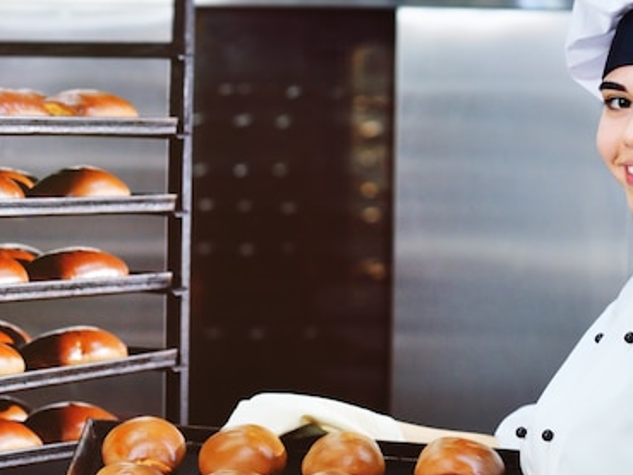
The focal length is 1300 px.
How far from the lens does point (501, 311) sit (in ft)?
12.2

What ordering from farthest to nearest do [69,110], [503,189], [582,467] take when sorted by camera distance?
[503,189], [69,110], [582,467]

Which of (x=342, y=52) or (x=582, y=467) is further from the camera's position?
(x=342, y=52)

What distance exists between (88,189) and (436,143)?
1357 millimetres

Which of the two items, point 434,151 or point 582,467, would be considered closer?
point 582,467

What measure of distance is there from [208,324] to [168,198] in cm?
145

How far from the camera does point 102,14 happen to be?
387 centimetres

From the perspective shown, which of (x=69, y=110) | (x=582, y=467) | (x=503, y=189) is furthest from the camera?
(x=503, y=189)

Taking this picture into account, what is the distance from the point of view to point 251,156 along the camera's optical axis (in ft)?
12.9

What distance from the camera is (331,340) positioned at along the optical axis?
3963 mm

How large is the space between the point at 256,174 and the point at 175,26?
1.35 metres

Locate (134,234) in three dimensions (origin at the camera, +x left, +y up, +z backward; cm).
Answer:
(53, 1, -387)

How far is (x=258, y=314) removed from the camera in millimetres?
3989

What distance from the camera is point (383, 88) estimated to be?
388 cm

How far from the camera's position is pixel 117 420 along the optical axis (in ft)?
7.32

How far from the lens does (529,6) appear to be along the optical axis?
12.1 ft

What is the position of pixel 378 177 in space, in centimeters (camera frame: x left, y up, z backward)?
(-19, 18, -392)

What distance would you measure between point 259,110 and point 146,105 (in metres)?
0.34

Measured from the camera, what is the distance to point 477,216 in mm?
3696

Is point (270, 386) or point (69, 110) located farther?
point (270, 386)

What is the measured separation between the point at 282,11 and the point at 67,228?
90 cm

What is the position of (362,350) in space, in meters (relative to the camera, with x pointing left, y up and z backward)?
(-0.14, -0.34, -3.95)

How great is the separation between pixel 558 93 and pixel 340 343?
100 cm
